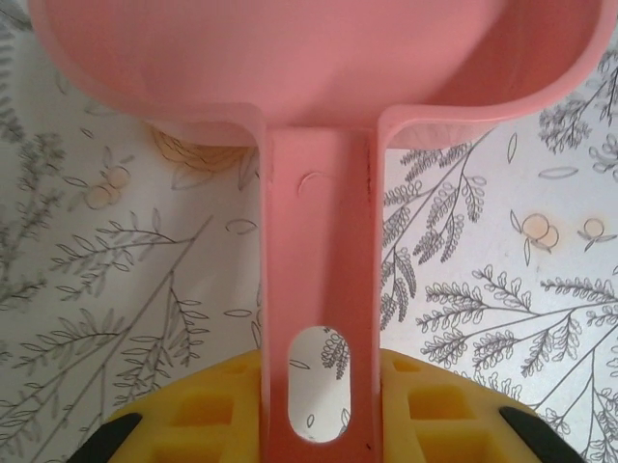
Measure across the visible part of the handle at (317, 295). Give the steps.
Actual size ≈ 2.3 cm
Endpoints: (264, 295), (378, 295)
Apparent size = 378 - 264 = 114 px
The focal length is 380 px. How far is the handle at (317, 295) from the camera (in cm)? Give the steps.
Depth = focal length * actual size / apparent size = 380 * 2.3 / 114 = 7.7 cm
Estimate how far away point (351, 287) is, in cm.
7.8
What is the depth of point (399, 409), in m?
0.064
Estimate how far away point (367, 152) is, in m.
0.080
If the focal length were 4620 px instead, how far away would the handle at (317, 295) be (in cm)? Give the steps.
Depth = focal length * actual size / apparent size = 4620 * 2.3 / 114 = 93.2 cm
